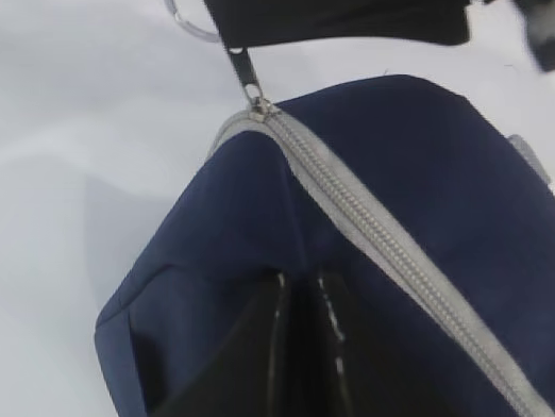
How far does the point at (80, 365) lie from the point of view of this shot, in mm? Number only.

342

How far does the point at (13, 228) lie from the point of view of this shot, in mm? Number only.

368

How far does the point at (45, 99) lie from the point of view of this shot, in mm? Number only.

406

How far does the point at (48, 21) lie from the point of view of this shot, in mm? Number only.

432

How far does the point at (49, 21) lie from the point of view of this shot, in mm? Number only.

432

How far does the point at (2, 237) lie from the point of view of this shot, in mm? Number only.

364

